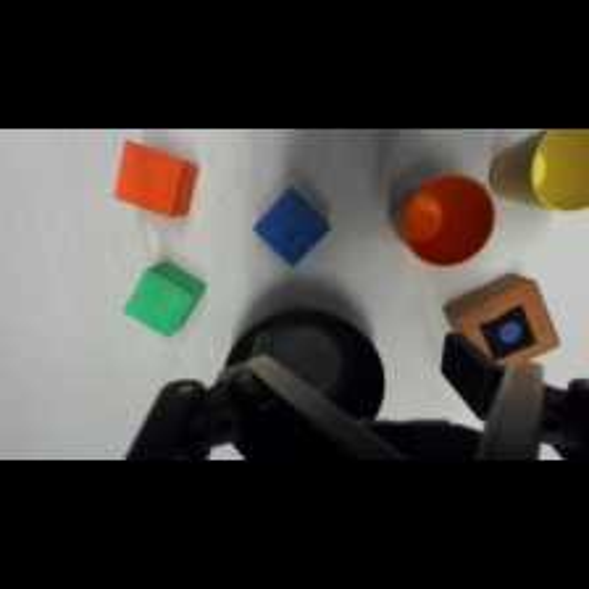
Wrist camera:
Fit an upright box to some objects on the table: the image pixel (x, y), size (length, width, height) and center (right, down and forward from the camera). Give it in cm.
orange block: [151, 180]; [6.0, 5.6, 4.9]; [-13.3, -11.3, 32.4] cm
green block: [164, 295]; [6.4, 5.9, 4.6]; [-13.8, 0.3, 35.4] cm
orange cup: [448, 222]; [7.6, 7.2, 7.8]; [13.6, -6.9, 31.4] cm

